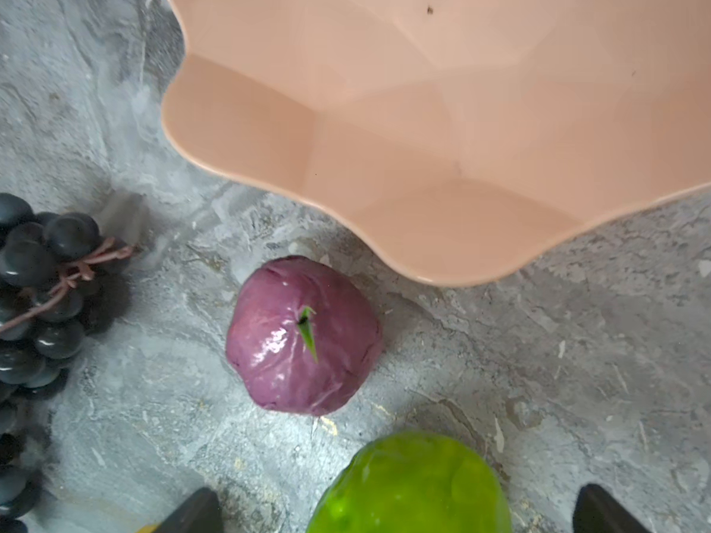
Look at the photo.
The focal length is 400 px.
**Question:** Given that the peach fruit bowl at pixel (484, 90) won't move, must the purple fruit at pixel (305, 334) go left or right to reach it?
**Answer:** right

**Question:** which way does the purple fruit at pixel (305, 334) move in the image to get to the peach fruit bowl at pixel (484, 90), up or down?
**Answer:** up

